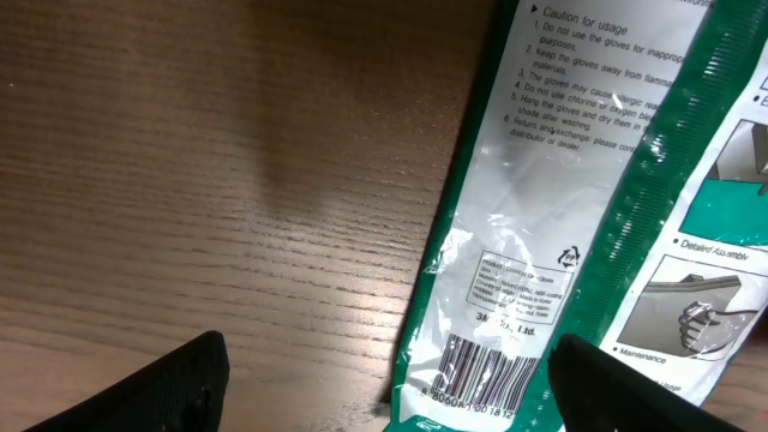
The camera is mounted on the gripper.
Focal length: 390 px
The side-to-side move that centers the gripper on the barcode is 4 cm right.
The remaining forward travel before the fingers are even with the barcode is 4 cm.
